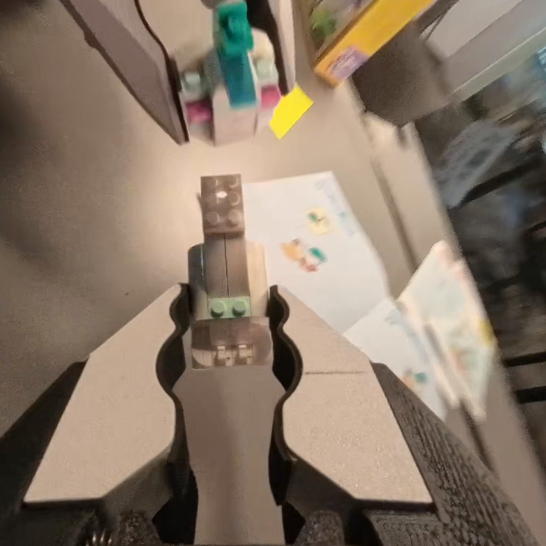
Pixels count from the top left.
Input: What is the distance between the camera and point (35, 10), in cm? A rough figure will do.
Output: 19 centimeters
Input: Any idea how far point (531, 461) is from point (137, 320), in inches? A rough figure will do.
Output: 23 inches
